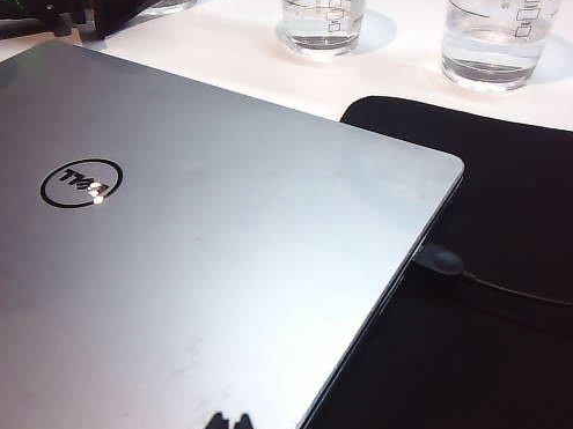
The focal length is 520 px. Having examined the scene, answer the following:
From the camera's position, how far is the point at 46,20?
0.443 m

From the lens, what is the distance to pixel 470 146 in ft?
1.022

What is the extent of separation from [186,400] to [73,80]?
250mm

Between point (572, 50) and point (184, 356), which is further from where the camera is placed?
point (572, 50)

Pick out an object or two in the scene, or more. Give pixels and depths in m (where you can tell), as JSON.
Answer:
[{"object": "laptop", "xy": [196, 281], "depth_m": 0.216}, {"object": "thin cable", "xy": [531, 296]}]

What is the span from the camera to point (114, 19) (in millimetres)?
457

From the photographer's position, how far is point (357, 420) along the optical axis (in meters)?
0.188

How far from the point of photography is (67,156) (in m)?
0.283

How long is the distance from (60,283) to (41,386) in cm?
4.8

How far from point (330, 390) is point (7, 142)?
0.747 feet

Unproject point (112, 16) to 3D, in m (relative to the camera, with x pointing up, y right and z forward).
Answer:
(0.168, -0.148, 0.455)

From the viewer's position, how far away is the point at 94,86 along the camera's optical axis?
341mm

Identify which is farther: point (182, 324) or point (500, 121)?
point (500, 121)

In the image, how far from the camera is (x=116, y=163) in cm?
27.7

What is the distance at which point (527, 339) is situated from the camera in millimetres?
212

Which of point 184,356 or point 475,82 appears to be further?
point 475,82

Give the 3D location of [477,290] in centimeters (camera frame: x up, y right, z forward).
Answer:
(-3.4, 8.4, 23.1)

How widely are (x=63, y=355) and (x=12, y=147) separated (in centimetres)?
15.0
